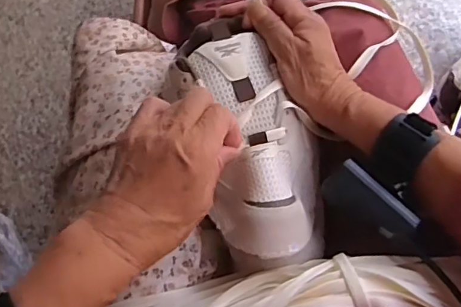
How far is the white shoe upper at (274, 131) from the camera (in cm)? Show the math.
Opposite edges: (204, 23), (299, 263)
Real size ≈ 21.3 cm
Size in pixels = √((299 − 204)² + (263 − 23)²) = 258 px
Focal length ≈ 480 px
Depth = focal length × real size / size in pixels = 480 × 21.3 / 258 = 39.6 cm
